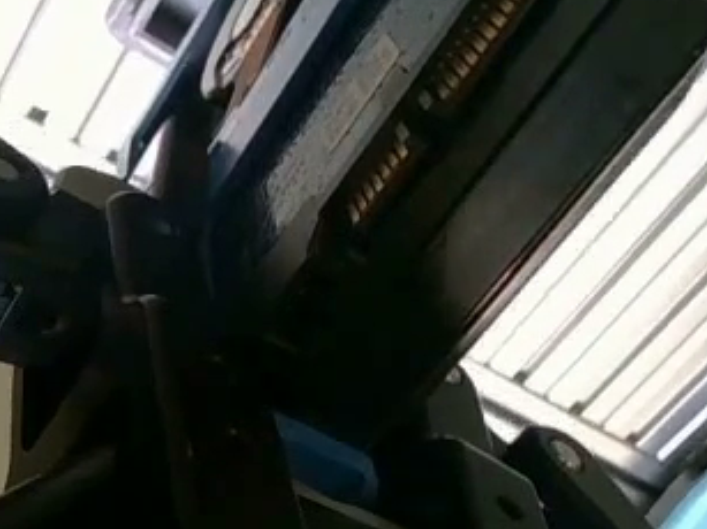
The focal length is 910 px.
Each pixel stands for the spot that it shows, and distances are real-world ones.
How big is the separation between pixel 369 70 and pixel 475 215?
25 millimetres

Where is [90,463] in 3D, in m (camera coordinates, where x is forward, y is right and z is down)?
(0.080, -0.024, 0.018)

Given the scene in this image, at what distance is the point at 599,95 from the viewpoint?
0.311ft

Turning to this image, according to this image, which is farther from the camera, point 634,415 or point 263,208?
point 634,415

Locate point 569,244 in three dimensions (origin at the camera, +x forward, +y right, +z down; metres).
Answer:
(0.457, 0.103, -0.009)

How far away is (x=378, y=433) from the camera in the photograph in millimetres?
110

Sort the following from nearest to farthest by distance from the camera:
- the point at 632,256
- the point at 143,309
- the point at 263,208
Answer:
the point at 143,309
the point at 263,208
the point at 632,256

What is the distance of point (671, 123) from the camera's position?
43.2cm

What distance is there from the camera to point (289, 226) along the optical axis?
0.113 m

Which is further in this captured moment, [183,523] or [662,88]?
[662,88]

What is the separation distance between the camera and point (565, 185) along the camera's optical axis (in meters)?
0.098

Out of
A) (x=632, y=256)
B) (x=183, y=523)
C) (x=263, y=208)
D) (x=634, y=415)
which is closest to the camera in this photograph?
(x=183, y=523)

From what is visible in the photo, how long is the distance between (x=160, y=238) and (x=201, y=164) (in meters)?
0.038

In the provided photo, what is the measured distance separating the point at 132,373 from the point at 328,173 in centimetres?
3.7

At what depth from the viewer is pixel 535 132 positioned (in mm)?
97

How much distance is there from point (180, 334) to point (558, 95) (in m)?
0.045

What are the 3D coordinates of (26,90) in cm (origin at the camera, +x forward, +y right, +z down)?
(38.3, -14.3, -7.7)

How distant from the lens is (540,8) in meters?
0.097

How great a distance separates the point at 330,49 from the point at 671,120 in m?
0.338

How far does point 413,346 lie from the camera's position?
10.6 centimetres

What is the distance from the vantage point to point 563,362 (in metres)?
0.488

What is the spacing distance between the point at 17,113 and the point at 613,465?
37.0 centimetres

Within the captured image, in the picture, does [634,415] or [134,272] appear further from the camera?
[634,415]
